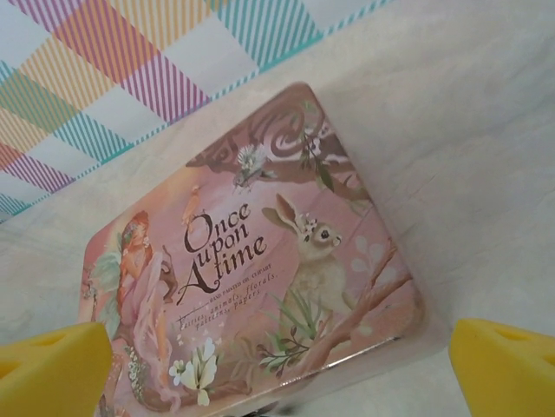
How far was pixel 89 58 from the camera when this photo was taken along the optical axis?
0.42 meters

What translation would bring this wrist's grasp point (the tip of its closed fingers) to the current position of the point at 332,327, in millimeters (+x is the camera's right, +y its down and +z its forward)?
(25, 17, 59)

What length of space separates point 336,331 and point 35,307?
526 millimetres

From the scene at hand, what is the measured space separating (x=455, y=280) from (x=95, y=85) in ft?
1.58

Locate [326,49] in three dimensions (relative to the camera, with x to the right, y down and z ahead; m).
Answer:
(0.057, -0.172, 0.365)

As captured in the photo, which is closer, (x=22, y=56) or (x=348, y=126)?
(x=348, y=126)

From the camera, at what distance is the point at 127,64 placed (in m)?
0.43

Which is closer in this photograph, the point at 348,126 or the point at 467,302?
the point at 467,302

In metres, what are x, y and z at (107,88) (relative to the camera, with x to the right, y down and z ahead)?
(-0.228, -0.166, 0.463)

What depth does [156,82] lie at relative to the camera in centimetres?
45.5

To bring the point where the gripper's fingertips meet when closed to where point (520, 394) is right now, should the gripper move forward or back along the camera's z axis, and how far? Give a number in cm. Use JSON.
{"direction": "back", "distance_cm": 2.5}

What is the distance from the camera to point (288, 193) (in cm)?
19.8

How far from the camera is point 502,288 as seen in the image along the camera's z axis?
7.63 inches

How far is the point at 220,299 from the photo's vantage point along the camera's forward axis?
19.6 centimetres

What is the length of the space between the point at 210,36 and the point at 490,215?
1.147ft

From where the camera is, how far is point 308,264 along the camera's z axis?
0.562 ft

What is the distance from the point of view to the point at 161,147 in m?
0.48

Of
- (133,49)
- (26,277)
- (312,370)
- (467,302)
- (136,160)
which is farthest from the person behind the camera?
(26,277)

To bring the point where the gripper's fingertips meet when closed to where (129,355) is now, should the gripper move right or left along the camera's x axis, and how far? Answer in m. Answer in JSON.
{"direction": "left", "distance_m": 0.095}

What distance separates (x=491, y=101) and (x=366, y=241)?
0.17 metres

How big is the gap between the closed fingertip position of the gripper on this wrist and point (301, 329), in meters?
0.07

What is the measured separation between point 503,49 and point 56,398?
0.32 metres

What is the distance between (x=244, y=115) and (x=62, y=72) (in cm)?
25.5

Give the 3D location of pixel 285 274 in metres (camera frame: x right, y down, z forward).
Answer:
(0.006, 0.034, 0.176)

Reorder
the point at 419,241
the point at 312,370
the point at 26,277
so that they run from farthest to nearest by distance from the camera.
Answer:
the point at 26,277, the point at 419,241, the point at 312,370

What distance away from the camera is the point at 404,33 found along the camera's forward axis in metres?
0.31

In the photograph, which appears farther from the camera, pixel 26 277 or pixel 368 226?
pixel 26 277
